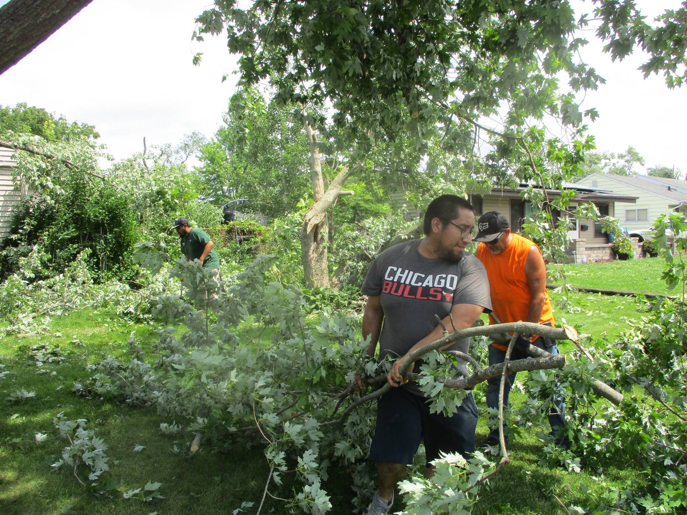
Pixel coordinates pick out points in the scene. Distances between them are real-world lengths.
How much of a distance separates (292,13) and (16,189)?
1194cm

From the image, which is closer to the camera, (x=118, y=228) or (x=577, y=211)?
(x=577, y=211)

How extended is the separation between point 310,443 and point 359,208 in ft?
72.8

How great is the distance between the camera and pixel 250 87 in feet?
18.9

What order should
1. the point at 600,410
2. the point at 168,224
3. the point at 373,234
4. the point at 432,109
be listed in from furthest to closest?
the point at 168,224, the point at 373,234, the point at 432,109, the point at 600,410

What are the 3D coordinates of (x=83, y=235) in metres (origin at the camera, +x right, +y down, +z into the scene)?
(-7.03, -0.60, 13.00)

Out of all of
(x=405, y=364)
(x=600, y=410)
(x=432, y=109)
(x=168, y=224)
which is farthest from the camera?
(x=168, y=224)

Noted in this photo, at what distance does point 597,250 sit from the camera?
76.6 feet

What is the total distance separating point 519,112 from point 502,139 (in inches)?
15.1

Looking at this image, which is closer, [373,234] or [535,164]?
[535,164]

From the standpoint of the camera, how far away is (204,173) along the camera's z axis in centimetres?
4178

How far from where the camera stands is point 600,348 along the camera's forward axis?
10.5 feet

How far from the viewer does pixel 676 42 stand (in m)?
3.82

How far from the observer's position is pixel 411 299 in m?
2.80

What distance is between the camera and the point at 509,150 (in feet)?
15.5

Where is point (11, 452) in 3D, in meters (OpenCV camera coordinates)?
(-2.57, 1.51, 3.71)

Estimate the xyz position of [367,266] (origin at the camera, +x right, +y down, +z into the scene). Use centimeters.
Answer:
(56, 21, 1138)

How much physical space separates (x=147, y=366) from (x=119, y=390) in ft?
1.57

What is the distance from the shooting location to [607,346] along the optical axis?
3.34 metres

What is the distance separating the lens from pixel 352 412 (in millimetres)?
3281

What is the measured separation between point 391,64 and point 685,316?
10.3 ft

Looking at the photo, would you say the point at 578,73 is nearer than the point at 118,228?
Yes

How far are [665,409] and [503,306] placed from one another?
4.11 ft
